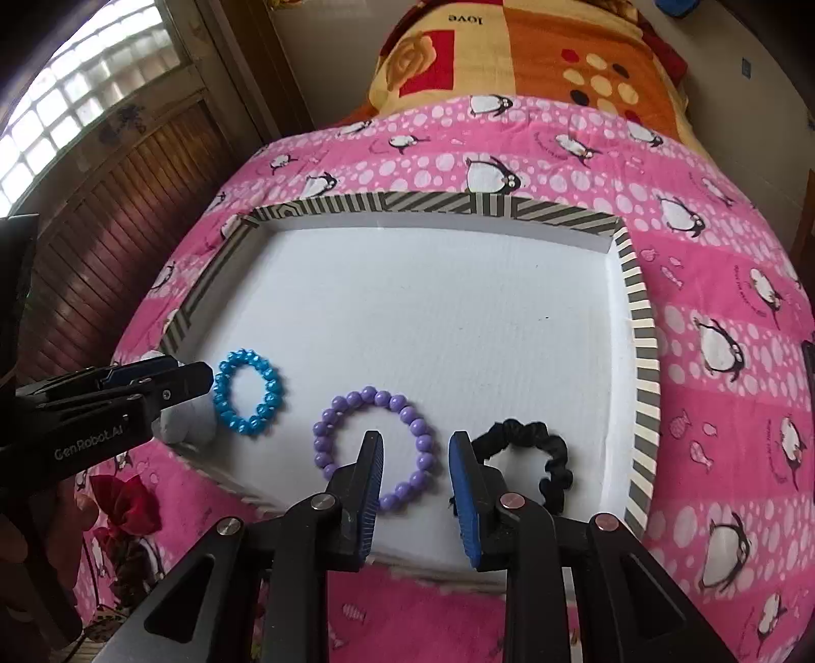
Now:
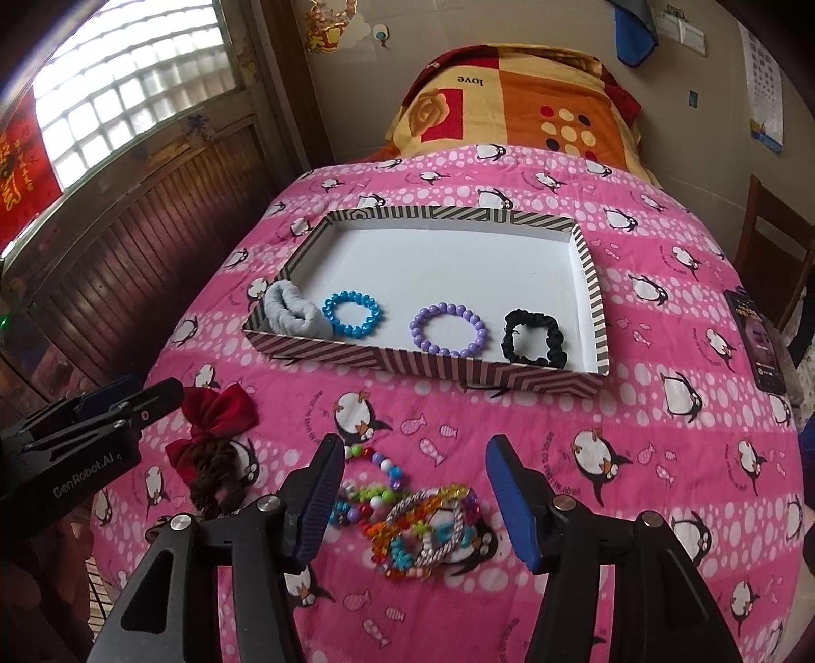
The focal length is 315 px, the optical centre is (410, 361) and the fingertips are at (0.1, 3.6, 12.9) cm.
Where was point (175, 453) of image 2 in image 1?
[101, 540]
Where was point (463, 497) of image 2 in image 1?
out of view
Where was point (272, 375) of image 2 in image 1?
[170, 466]
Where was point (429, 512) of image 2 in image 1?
out of view
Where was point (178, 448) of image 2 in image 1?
[102, 535]
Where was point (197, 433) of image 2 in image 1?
[111, 527]
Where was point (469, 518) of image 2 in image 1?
out of view
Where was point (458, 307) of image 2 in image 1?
[393, 399]
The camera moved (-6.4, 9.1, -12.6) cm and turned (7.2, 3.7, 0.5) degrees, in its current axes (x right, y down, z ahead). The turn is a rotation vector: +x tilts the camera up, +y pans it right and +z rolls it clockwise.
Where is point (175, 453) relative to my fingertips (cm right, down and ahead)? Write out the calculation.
In image 1: (101, 540)
Lens distortion: too large to triangulate
Estimated depth ≈ 22.2 cm
Right of the camera ≈ -21.6 cm
Down from the camera ≈ 8.5 cm
From the fingertips = (right, down, depth) - fingertips = (-21.6, 8.5, 22.2) - (0.1, 3.6, 12.9) = (-21.7, 4.9, 9.3) cm
Between the fingers? no
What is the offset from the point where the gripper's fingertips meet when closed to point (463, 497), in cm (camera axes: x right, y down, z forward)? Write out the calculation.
In image 1: out of view, so can't triangulate
Estimated depth ≈ 17.6 cm
Right of the camera ≈ 3.2 cm
Down from the camera ≈ 8.2 cm
From the fingertips = (right, down, depth) - fingertips = (3.2, 8.2, 17.6) - (0.1, 3.6, 12.9) = (3.1, 4.6, 4.7) cm
Between the fingers? no
